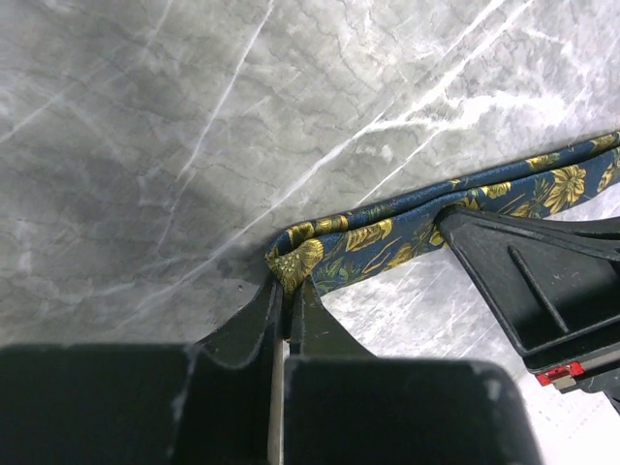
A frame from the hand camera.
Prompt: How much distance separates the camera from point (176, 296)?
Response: 13.3 cm

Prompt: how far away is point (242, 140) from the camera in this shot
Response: 11.7 cm

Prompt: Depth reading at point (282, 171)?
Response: 13.1 cm

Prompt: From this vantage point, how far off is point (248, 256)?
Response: 14.2 cm

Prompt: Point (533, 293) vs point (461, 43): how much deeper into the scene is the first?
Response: 3.7 cm

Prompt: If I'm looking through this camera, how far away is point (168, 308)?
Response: 13.3 cm

